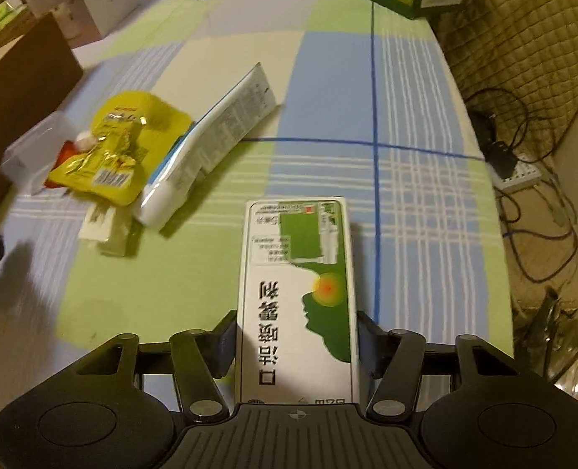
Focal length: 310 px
Estimate depth: pixel (417, 223).

7.5 inches.

which of pixel (401, 56) and pixel (488, 27) does the camera see from farther away

Pixel (488, 27).

Now determine: pixel (338, 121) or pixel (459, 74), which is farther from the camera?

Pixel (459, 74).

